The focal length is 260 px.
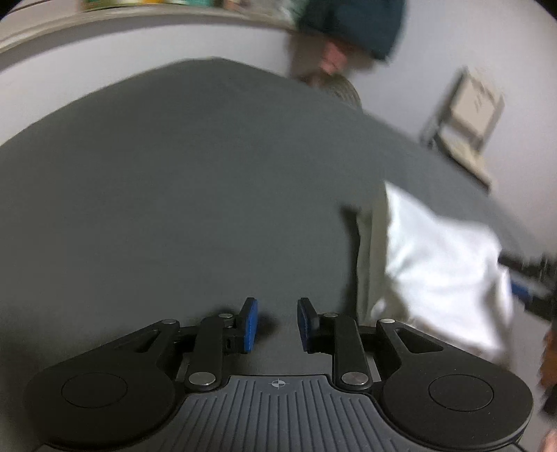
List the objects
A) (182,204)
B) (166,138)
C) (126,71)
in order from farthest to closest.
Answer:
(126,71), (166,138), (182,204)

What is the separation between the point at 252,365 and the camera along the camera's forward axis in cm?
12.6

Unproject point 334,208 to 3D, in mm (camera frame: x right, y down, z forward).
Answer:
(53, -32, 244)

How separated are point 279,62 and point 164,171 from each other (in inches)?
52.31

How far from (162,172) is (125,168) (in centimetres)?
3.6

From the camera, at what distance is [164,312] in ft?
0.431

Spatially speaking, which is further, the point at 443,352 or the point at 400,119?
the point at 400,119

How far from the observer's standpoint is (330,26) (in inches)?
38.01

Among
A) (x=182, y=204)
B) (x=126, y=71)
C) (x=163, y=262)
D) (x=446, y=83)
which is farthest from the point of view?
(x=446, y=83)

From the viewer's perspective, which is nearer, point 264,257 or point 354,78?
point 264,257

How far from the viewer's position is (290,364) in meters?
0.135

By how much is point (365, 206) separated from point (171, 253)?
0.200 meters

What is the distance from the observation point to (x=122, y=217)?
0.530 ft

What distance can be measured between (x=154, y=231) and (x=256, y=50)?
3.322ft

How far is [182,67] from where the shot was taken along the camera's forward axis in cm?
42.6

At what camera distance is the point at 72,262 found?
12.5 cm

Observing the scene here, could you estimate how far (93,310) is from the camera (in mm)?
114

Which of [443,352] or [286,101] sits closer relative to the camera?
[443,352]

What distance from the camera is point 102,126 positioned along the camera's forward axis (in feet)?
0.733

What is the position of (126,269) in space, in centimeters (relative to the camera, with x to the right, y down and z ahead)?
(-9.4, 1.8, 13.9)

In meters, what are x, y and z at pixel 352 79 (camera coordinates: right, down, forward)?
(0.509, -1.116, 1.469)

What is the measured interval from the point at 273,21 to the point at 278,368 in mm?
1168

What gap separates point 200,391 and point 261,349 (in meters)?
0.083
